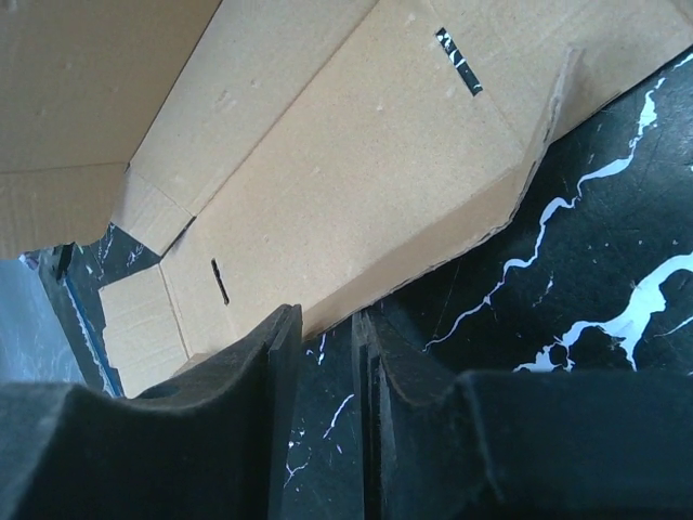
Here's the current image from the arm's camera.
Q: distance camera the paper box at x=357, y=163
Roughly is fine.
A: Approximately 18 centimetres.
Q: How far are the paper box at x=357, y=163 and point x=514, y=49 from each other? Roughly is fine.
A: roughly 7 centimetres
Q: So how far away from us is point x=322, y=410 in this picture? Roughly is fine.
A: It's about 22 centimetres away.
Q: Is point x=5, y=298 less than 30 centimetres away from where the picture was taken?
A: No.
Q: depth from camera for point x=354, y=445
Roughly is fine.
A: Close to 20 centimetres.
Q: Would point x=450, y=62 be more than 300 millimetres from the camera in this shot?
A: No.
